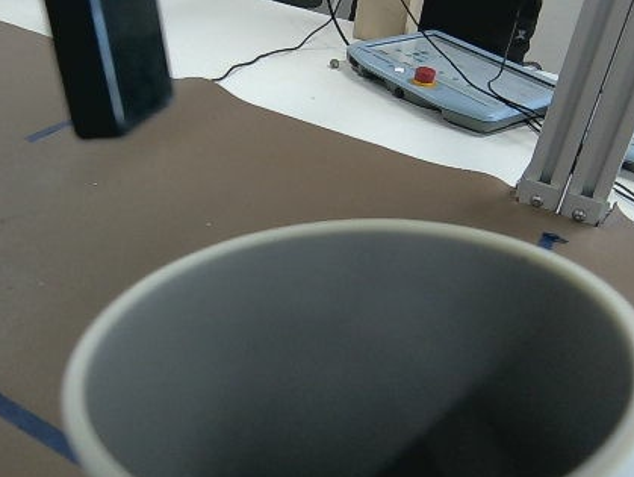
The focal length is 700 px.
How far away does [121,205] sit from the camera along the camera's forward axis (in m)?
0.503

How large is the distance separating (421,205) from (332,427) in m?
0.428

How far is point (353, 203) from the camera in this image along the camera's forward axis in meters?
0.549

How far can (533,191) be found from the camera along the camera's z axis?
561mm

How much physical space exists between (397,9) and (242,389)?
1.137 m

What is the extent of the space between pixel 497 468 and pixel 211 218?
1.264ft

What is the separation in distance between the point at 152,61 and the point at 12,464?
196 millimetres

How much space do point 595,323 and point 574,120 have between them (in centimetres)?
44.1

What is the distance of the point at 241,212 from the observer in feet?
1.690

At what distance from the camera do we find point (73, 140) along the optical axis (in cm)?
57.4

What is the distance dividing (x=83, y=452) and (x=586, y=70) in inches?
19.26

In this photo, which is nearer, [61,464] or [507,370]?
[507,370]

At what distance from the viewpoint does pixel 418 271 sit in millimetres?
130

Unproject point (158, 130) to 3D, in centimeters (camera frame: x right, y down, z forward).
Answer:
(-14.0, -9.5, 60.7)

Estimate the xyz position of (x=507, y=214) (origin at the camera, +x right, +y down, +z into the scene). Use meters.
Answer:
(0.150, -0.020, 0.561)

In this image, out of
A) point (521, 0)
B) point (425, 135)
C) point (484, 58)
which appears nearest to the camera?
point (425, 135)

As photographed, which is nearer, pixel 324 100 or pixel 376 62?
pixel 324 100

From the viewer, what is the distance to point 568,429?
0.121 m

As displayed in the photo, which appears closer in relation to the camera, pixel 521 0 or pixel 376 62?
pixel 376 62

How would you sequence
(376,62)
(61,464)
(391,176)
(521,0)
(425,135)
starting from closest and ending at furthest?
(61,464) < (391,176) < (425,135) < (376,62) < (521,0)

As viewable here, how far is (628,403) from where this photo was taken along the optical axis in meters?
0.116

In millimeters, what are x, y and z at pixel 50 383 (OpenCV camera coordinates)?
(-136, 74, 358)

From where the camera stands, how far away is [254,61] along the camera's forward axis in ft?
3.521
